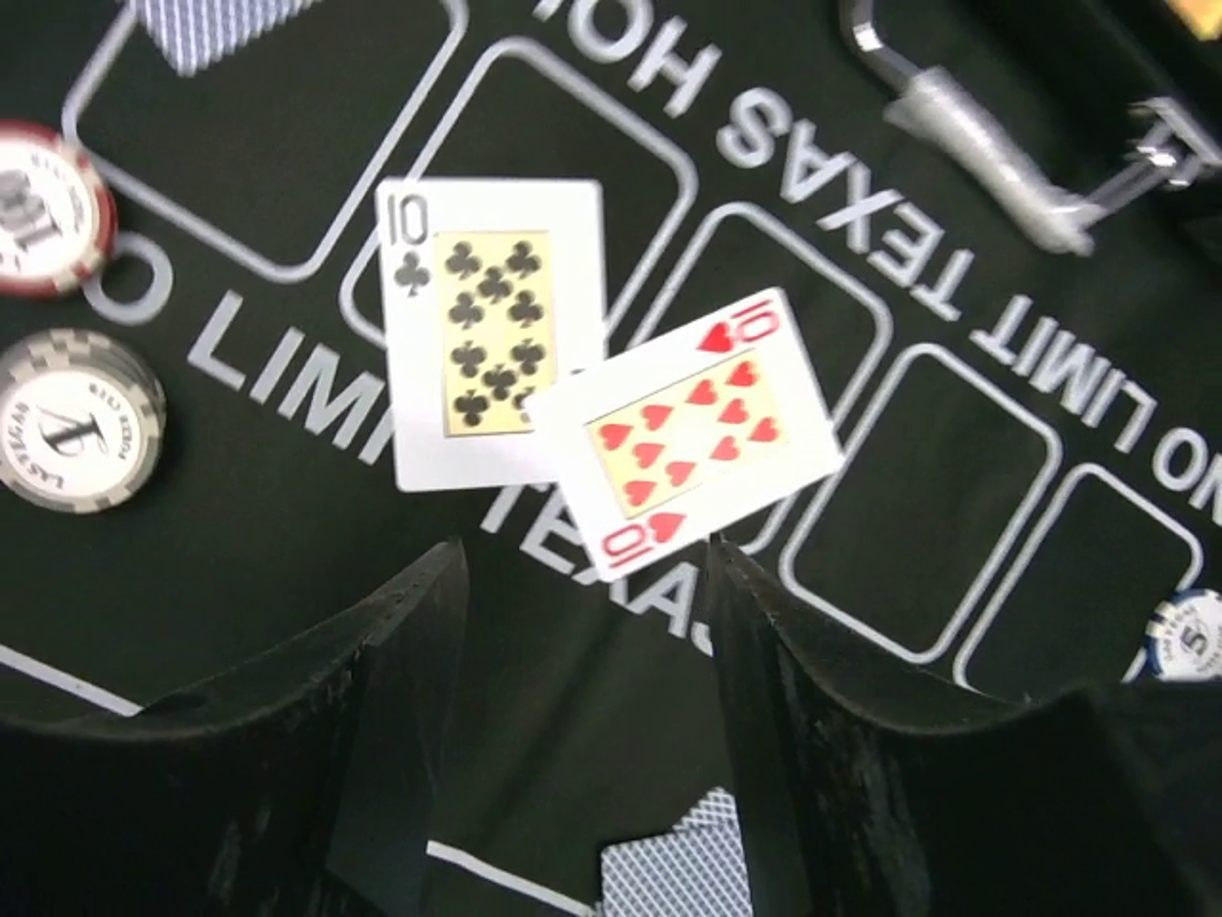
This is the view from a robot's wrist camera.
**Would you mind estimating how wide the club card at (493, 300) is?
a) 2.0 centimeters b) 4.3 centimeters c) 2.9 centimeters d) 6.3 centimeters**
d) 6.3 centimeters

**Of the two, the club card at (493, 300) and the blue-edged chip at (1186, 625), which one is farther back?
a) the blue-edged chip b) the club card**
a) the blue-edged chip

